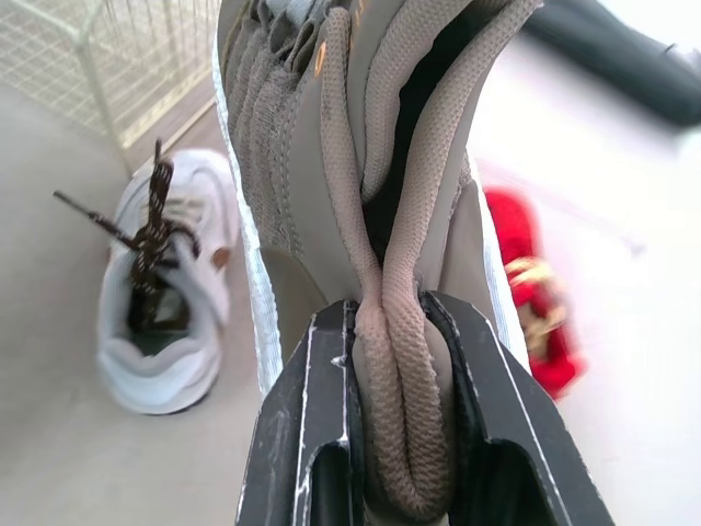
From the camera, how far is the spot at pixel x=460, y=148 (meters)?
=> Depth: 0.079 m.
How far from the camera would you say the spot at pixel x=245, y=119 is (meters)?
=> Looks like 0.124 m.
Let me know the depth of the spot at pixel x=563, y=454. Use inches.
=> I'd say 2.2 in.
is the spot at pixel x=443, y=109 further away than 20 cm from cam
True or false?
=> false
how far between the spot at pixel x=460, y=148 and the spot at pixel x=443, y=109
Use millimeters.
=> The distance is about 9 mm.
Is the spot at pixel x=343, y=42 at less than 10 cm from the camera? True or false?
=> true
